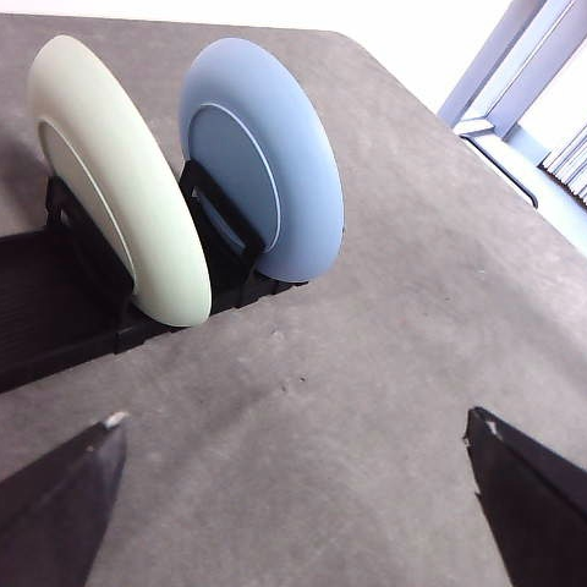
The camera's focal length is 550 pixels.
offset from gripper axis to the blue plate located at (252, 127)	1.3 inches left and 1.8 inches up
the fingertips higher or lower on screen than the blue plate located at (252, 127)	lower
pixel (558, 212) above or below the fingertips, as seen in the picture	above
